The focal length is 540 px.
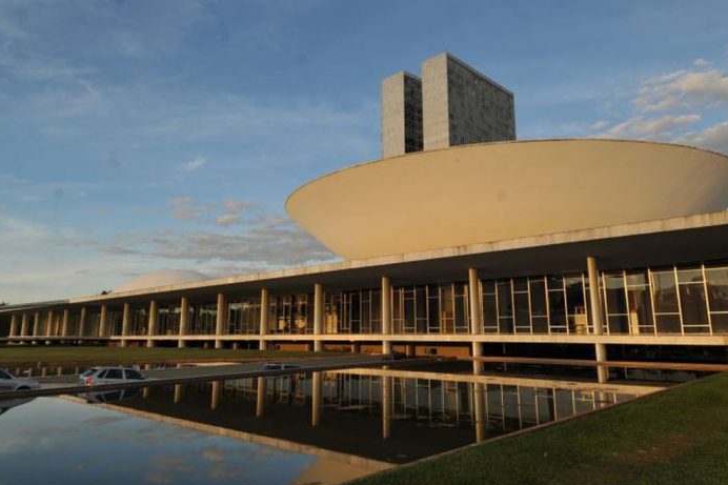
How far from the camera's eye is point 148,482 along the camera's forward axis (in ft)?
27.8

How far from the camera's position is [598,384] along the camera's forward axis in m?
20.4

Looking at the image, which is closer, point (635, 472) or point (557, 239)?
point (635, 472)

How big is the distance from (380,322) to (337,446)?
36.9 m

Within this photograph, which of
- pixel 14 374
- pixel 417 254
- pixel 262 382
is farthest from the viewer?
pixel 417 254

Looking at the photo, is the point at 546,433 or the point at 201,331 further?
the point at 201,331

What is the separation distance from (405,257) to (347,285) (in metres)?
14.4

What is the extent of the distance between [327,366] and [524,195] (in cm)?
1657

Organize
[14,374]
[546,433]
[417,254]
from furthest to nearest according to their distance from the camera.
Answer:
1. [417,254]
2. [14,374]
3. [546,433]

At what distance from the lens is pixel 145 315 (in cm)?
7787

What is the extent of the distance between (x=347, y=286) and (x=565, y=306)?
63.7ft

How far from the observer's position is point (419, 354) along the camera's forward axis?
44181 mm

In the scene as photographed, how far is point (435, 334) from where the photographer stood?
130 feet

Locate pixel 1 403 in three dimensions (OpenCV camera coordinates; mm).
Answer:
(-11481, 5099, 17605)

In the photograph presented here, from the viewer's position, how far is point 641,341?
1073 inches

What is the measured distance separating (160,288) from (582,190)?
144 ft

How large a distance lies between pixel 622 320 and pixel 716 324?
5.24 m

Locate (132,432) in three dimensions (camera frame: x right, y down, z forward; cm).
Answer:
(-513, 422, 1221)

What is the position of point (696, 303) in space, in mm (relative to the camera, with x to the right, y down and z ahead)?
(18656, 3419, 29449)

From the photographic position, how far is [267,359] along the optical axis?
113 ft

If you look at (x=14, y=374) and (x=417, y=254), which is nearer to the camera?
(x=14, y=374)

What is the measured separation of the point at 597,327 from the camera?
1151 inches

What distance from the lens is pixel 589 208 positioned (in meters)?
33.6
